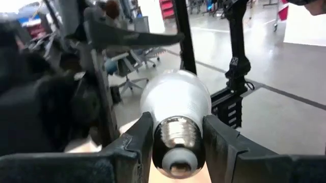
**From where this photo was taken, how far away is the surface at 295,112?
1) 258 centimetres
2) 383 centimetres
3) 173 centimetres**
3

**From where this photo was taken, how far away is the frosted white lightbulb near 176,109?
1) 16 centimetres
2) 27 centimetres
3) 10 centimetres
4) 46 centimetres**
3

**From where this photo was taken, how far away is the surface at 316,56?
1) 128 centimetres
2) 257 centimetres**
2

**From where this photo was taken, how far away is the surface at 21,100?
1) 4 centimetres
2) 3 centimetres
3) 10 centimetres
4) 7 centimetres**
3

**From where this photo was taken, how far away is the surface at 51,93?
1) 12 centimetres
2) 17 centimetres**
1

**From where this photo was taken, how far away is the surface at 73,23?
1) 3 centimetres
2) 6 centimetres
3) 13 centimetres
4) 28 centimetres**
3

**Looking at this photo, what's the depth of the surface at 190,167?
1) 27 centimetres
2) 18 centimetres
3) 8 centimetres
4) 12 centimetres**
3

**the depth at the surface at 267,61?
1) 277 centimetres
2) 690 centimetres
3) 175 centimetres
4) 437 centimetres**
1

